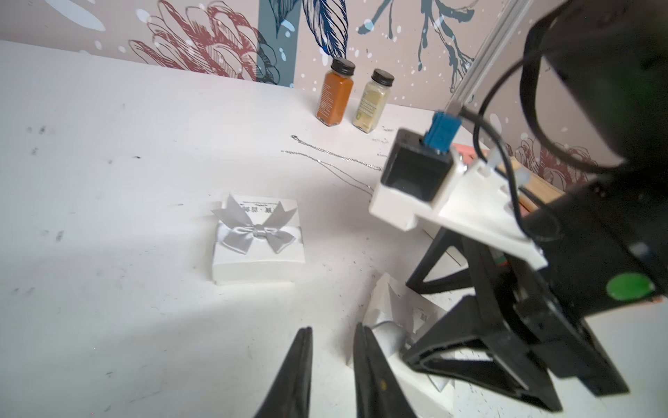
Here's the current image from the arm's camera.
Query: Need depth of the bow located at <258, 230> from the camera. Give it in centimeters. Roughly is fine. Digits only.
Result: 21
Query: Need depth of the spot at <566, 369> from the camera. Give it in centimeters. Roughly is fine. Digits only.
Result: 11
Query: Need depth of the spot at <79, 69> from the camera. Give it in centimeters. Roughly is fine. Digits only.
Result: 35
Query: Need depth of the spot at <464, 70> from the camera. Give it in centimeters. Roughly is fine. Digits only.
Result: 74
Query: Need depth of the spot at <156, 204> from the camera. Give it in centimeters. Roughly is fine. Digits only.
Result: 24
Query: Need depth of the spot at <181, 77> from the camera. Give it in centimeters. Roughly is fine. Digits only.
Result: 43
